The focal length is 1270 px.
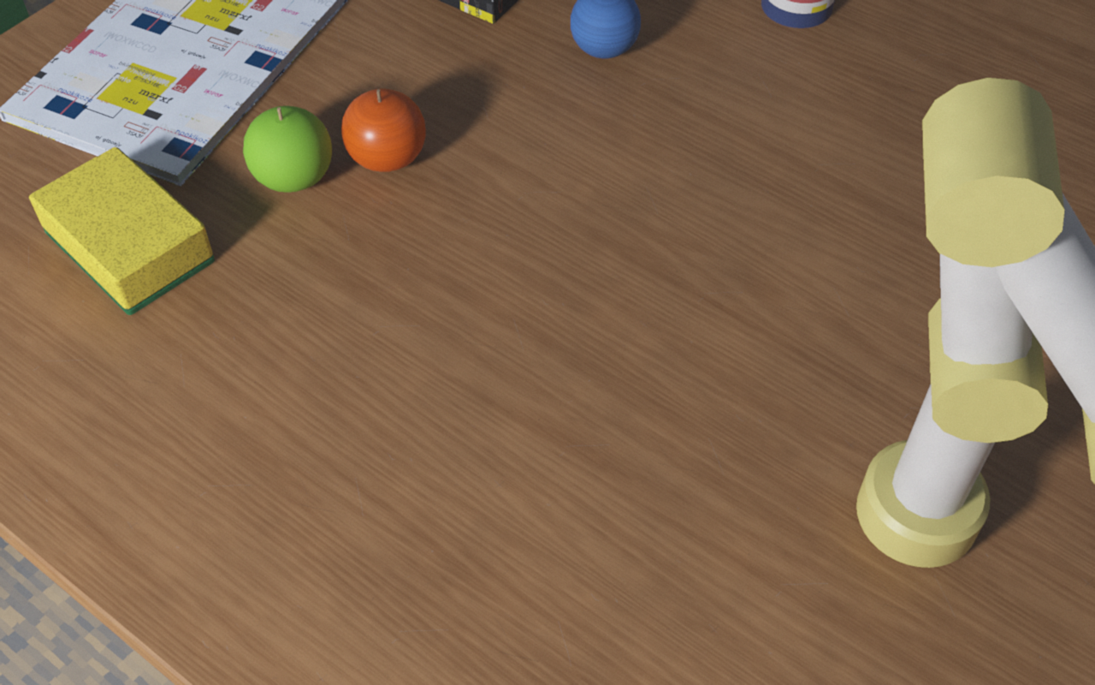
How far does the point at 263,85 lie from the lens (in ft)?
3.311

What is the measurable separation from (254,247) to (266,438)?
0.166 metres

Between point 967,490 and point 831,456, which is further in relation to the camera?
point 831,456

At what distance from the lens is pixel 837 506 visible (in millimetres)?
783

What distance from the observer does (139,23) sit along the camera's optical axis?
104.7 centimetres

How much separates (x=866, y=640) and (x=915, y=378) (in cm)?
19.5

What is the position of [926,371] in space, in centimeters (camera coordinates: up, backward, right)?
(-1.9, -84.6, 25.2)

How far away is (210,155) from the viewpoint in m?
0.970

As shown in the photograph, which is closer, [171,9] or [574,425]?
[574,425]

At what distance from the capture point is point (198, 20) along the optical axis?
41.33 inches

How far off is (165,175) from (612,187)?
0.334 metres

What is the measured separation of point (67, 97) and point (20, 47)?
9.5 centimetres

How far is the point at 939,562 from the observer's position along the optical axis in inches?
29.49

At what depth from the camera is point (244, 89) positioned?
3.275 ft

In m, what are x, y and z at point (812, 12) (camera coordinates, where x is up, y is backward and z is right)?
(0.272, -1.049, 0.218)

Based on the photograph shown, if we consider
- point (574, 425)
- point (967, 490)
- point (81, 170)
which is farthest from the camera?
point (81, 170)

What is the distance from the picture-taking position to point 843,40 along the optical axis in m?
1.052
